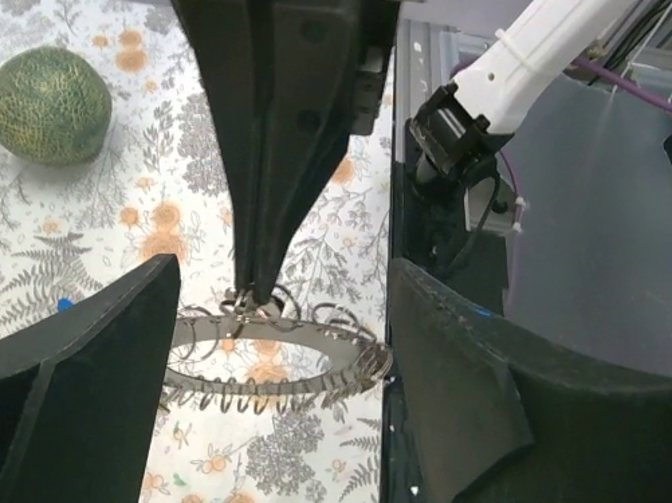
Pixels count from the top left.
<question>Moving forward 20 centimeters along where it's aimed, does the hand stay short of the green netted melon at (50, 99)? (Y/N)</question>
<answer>Y</answer>
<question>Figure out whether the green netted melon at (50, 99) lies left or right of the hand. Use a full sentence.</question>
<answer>Relative to my fingers, the green netted melon at (50, 99) is on my left.</answer>
